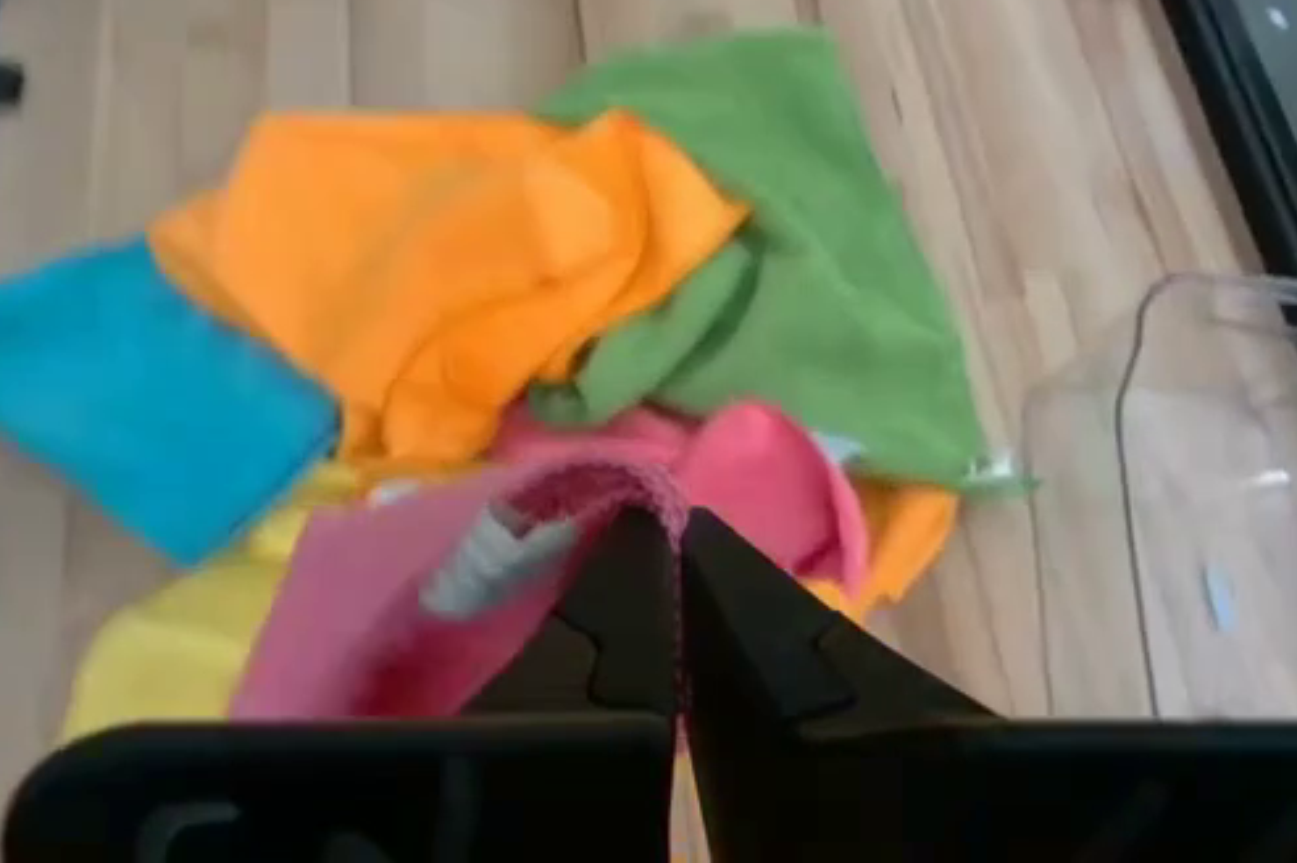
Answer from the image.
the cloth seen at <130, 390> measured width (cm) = 9.4
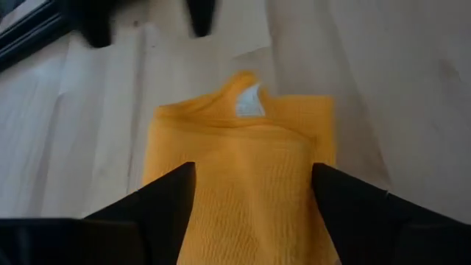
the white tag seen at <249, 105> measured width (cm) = 1.3
